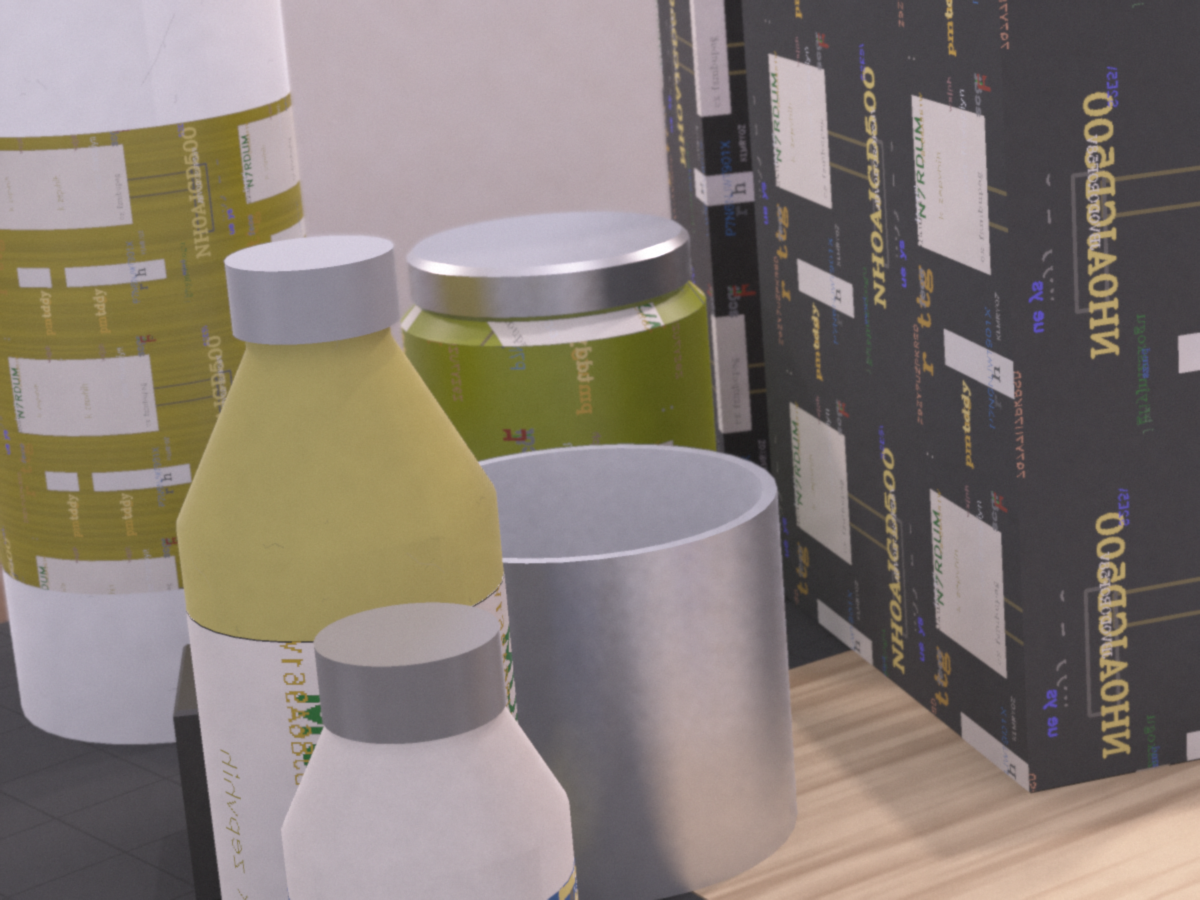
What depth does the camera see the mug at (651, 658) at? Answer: Estimated at 56.0cm.
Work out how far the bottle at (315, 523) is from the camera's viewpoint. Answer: The depth is 46.8cm.
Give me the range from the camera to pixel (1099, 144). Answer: Looks like 57.8cm.
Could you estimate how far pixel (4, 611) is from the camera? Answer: Roughly 293.7cm.
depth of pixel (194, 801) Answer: I'd say 58.3cm.
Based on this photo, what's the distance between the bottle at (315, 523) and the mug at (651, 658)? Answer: Just about 11.4cm.
